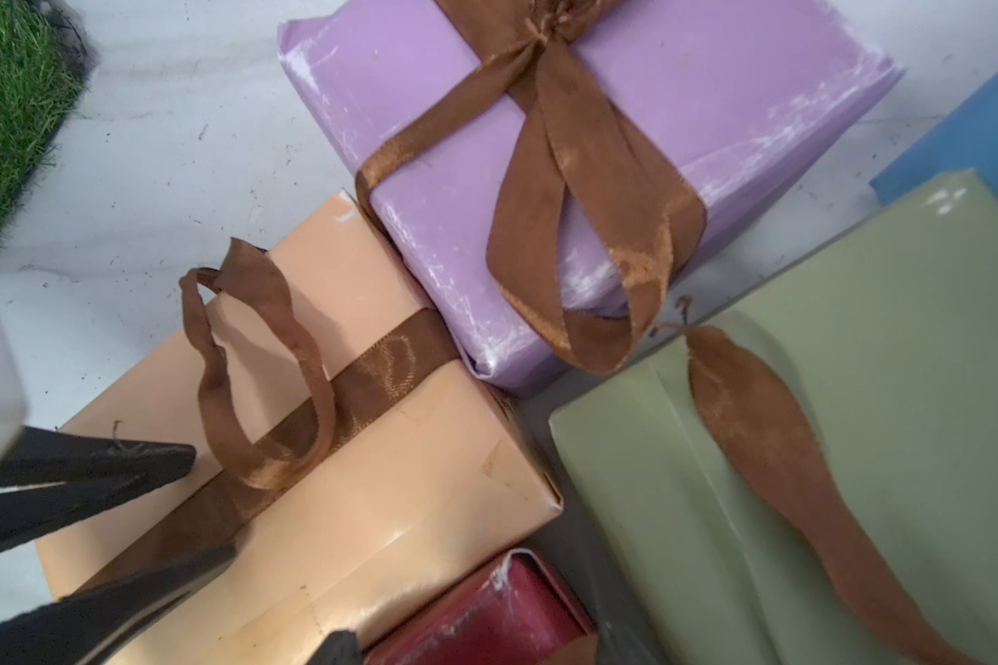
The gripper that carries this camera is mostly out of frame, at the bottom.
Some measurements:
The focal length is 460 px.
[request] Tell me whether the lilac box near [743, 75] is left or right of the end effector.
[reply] right
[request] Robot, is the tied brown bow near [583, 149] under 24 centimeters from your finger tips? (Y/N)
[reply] Y
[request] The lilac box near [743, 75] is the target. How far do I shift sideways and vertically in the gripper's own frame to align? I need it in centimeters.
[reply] right 7.2 centimeters, up 10.3 centimeters
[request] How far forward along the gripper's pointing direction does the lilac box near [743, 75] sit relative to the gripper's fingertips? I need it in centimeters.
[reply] about 8.4 centimeters
